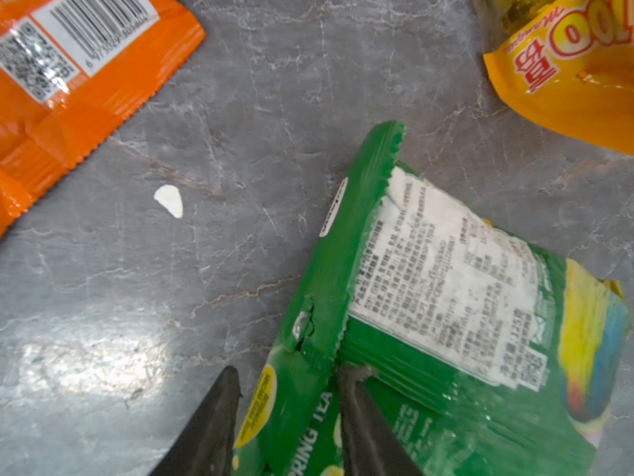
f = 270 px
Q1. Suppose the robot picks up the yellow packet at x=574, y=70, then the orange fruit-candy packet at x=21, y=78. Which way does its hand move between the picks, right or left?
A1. left

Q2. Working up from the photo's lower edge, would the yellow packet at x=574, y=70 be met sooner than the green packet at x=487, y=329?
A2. no

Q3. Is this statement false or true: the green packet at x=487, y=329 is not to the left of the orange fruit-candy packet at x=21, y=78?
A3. true

